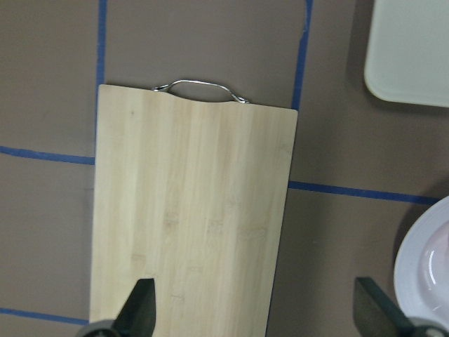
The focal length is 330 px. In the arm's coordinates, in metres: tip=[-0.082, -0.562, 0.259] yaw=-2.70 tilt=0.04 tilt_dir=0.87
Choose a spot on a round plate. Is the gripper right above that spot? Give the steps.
Round plate: at (421, 266)
Going straight down, the gripper lands at: (244, 189)
Error right in the image ≈ 0.226 m
Error up in the image ≈ -0.105 m
Image right, in the arm's axes = (cos(yaw), sin(yaw)) = (cos(-2.70), sin(-2.70)) = (-0.904, -0.427)
Image up, in the arm's axes = (-sin(yaw), cos(yaw)) = (0.427, -0.904)
Move = error right * image right + error up * image up = 0.226 * (-0.904, -0.427) + (-0.105) * (0.427, -0.904) = (-0.249, -0.002) m
New position = tip + move = (-0.082, -0.562) + (-0.249, -0.002) = (-0.331, -0.564) m
Length of the move = sqrt((-0.249)^2 + (-0.002)^2) = 0.249 m
Lined up (within 0.02 m)? 0.249 >= 0.02, so no
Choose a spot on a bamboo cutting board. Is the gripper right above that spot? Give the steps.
Bamboo cutting board: at (192, 173)
Going straight down, the gripper lands at: (244, 189)
Error right in the image ≈ -0.065 m
Error up in the image ≈ 0.021 m
Image right, in the arm's axes = (cos(yaw), sin(yaw)) = (cos(-2.70), sin(-2.70)) = (-0.904, -0.427)
Image up, in the arm's axes = (-sin(yaw), cos(yaw)) = (0.427, -0.904)
Move = error right * image right + error up * image up = -0.065 * (-0.904, -0.427) + 0.021 * (0.427, -0.904) = (0.068, 0.009) m
New position = tip + move = (-0.082, -0.562) + (0.068, 0.009) = (-0.014, -0.553) m
Length of the move = sqrt(0.068^2 + 0.009^2) = 0.069 m
Lined up (within 0.02 m)? 0.069 >= 0.02, so no
